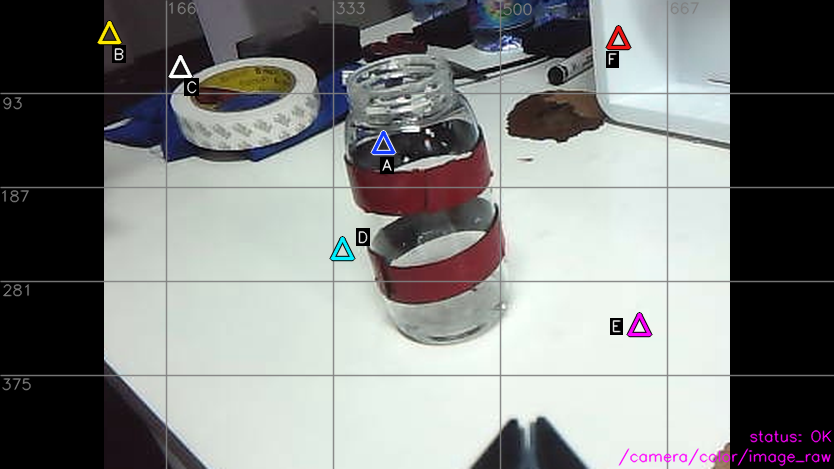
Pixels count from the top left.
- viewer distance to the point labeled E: 14 in
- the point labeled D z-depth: 18 in
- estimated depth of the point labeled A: 12 in
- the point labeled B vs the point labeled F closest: the point labeled F
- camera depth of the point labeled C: 142 in
